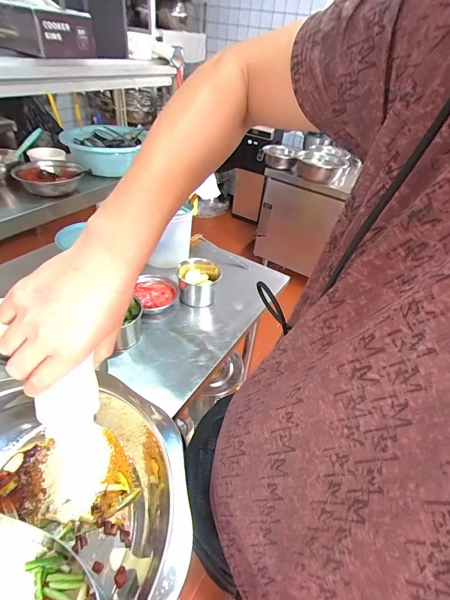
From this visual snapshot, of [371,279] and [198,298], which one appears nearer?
[371,279]

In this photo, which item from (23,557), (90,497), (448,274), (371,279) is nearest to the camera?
(448,274)

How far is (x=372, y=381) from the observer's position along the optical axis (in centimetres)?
21.9

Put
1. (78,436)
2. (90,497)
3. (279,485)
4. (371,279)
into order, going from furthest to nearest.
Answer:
(78,436) > (90,497) > (279,485) > (371,279)

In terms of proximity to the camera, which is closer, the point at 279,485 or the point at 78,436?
the point at 279,485

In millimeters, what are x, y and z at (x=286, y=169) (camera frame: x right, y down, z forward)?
(373, -799, 1965)

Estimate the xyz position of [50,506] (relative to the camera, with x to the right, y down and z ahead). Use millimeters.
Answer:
(-221, 263, 409)

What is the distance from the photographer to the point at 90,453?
0.454m

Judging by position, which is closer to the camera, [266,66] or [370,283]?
[370,283]

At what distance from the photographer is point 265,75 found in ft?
1.086

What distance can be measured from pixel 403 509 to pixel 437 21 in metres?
0.297

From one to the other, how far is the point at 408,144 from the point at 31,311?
0.328m

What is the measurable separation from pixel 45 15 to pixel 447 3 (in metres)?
0.665

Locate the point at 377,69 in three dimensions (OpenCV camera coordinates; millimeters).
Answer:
(118, -178, 249)

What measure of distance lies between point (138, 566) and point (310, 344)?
0.340 m

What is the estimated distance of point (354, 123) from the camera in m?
0.285

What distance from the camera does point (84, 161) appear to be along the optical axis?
0.854 metres

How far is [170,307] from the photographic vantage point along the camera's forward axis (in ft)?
3.138

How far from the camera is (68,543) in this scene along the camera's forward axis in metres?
0.386

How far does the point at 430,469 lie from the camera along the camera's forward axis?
17.1cm

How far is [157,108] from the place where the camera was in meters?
2.288

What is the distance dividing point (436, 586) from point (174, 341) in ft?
2.434

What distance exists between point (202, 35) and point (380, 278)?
281.0 centimetres
